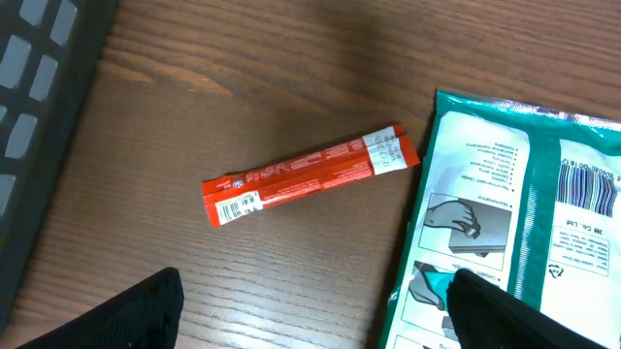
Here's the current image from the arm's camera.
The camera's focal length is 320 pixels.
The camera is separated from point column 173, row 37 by 0.245 m.
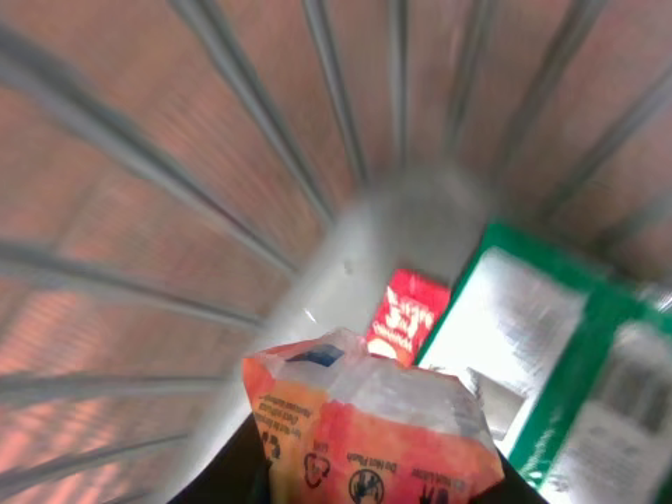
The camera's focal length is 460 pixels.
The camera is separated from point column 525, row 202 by 0.244 m.
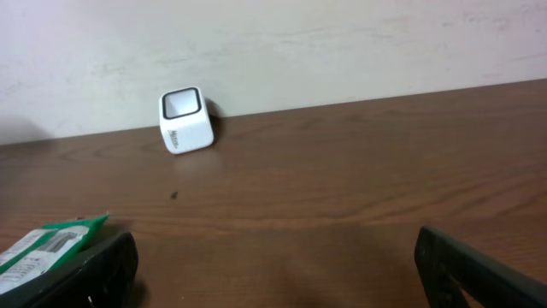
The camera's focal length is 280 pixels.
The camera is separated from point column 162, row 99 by 0.533 m.
